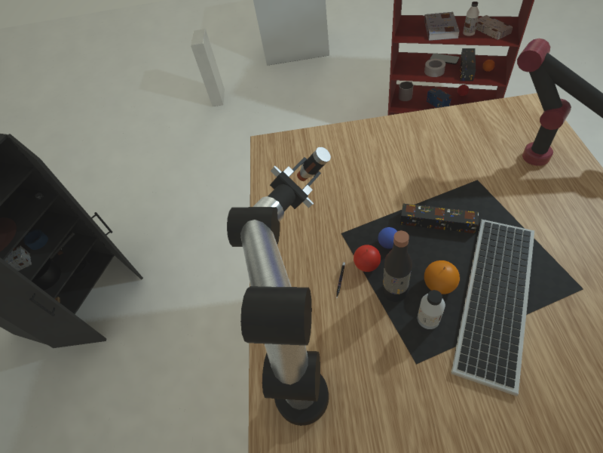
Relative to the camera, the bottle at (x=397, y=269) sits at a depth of 0.866 metres.
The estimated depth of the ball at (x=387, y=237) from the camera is 1.035 metres.
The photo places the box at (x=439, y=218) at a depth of 1.066 metres.
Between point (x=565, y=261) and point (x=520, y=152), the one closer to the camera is point (x=565, y=261).
